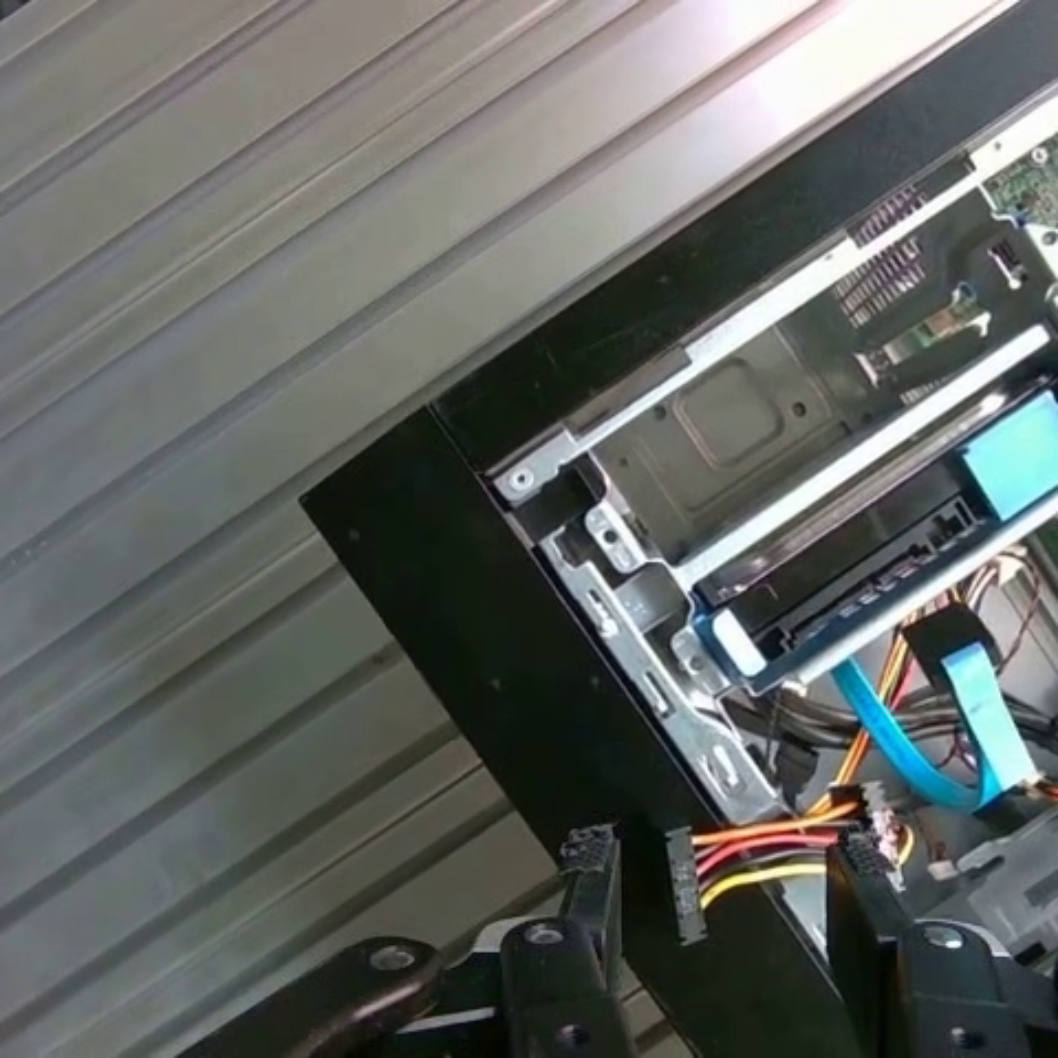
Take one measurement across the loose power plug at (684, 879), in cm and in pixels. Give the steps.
Physical span ≈ 2.4 cm
Opposite edges: (677, 830), (693, 941)
Span in pixels = √((693 - 677)² + (941 - 830)²) = 112 px
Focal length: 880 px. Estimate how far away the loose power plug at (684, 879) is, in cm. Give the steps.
Depth = focal length · physical span / span in pixels = 880 · 2.4 / 112 = 18.9 cm
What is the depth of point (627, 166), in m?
0.357
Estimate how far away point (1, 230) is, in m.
0.352
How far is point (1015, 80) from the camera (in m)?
0.189
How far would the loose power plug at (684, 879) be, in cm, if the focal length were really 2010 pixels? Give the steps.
Depth = focal length · physical span / span in pixels = 2010 · 2.4 / 112 = 43.1 cm
